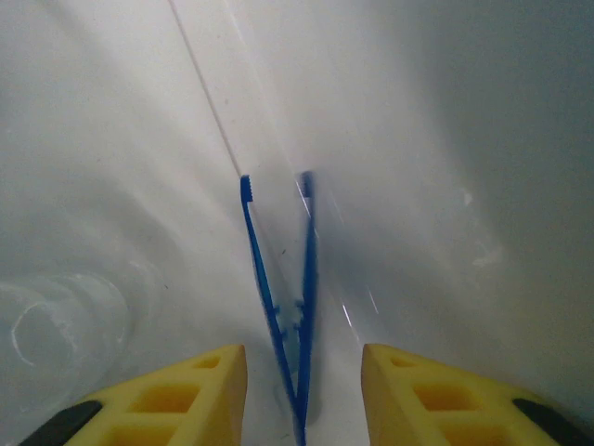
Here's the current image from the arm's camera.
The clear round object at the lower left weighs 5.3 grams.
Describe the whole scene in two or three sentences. Blue tweezers with their tips apart rest on a pale, whitish surface near the middle of the view. A clear, round object is at the lower left. Two yellow gripper fingers reach in from the bottom corners.
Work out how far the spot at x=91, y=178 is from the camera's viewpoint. 0.138 m
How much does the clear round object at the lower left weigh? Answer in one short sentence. It weighs 5.3 grams.
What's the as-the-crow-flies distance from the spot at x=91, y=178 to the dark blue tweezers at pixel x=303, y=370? 0.113 m
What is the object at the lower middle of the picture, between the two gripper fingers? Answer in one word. Tweezers
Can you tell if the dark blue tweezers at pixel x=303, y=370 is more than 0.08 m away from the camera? yes
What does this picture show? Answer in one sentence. A pair of blue tweezers lies on a pale surface between the two yellow fingers of a gripper.
